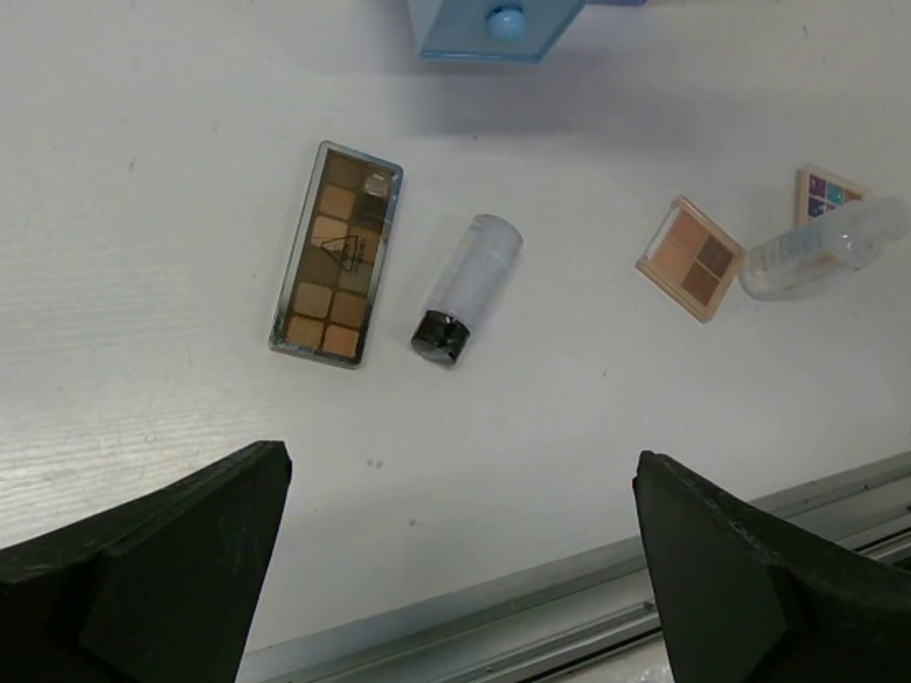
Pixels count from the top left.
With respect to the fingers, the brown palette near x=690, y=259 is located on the right.
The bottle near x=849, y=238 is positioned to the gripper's right.
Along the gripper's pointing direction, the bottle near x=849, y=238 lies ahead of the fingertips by 24.9 centimetres.
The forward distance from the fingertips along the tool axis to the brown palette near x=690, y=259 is 28.8 centimetres.
